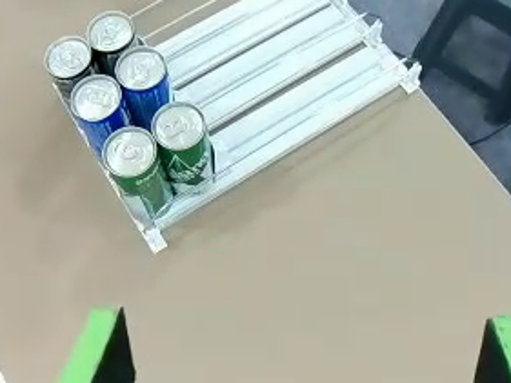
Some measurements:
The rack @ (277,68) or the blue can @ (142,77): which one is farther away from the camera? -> rack
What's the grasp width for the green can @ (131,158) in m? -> 0.044
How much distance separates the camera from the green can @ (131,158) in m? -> 0.596
